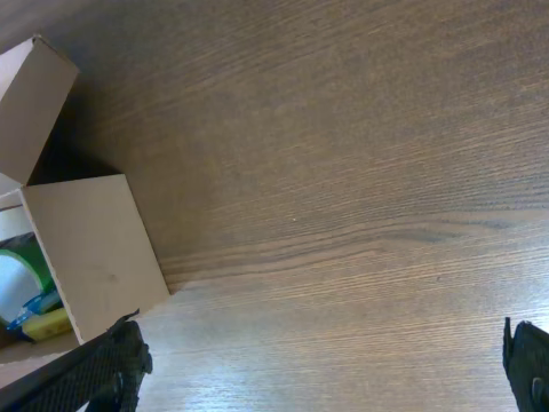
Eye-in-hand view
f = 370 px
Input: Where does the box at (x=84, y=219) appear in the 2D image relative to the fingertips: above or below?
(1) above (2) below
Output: 1
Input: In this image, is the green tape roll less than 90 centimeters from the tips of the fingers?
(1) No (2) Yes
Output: 2
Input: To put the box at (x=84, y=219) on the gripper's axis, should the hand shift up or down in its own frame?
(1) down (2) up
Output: 1
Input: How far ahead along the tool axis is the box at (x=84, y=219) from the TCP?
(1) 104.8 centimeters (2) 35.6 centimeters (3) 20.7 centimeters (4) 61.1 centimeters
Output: 3
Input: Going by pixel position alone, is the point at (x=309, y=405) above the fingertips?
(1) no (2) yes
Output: 1
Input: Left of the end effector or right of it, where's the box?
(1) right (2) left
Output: 2
